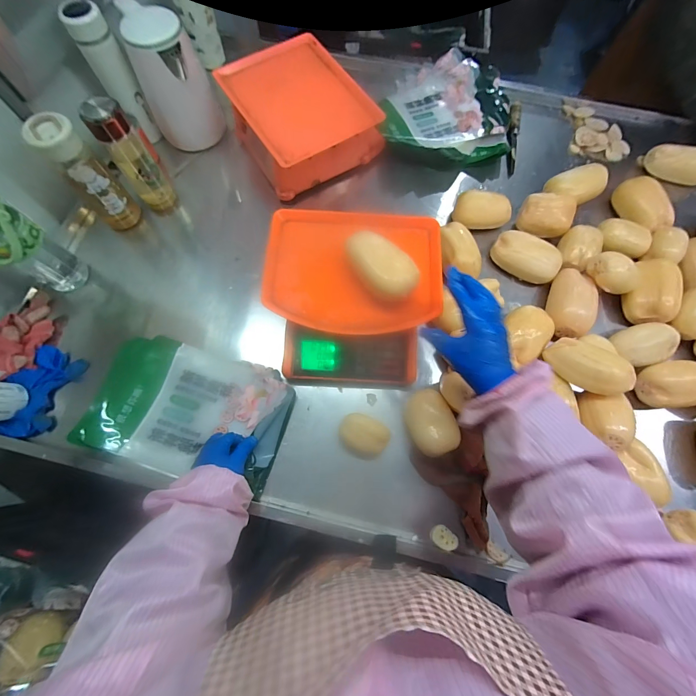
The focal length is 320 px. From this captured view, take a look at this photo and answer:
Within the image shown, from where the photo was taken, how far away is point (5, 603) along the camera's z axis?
1.504ft

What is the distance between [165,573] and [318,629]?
211 mm

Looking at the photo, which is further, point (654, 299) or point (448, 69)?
point (448, 69)

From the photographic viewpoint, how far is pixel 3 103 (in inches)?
20.94

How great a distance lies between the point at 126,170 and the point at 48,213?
8.11 inches

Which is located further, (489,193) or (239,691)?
(489,193)

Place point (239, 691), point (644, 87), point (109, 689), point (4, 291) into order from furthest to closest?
1. point (644, 87)
2. point (4, 291)
3. point (109, 689)
4. point (239, 691)

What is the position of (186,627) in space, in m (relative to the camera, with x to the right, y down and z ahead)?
(-0.159, 0.276, 0.315)

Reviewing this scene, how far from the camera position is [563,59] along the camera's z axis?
1.75 metres

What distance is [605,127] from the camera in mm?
748

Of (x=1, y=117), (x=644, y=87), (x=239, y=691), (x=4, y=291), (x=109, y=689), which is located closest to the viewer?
(x=239, y=691)

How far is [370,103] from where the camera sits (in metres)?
0.64

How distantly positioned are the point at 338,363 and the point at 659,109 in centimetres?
98.6

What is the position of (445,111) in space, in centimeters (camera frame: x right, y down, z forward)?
(22.7, -54.9, 74.5)

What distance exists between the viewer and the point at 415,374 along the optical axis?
551 millimetres

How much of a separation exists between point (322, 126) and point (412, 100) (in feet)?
0.91

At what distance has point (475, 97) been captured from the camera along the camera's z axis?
746mm

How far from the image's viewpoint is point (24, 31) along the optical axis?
0.52 metres

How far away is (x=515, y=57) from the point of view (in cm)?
178.8

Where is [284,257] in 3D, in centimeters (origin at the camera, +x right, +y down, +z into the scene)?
(-10.5, -15.2, 53.3)

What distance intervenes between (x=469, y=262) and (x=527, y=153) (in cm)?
37.8

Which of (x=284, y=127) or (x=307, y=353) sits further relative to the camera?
(x=284, y=127)

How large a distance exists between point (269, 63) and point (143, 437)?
0.78m
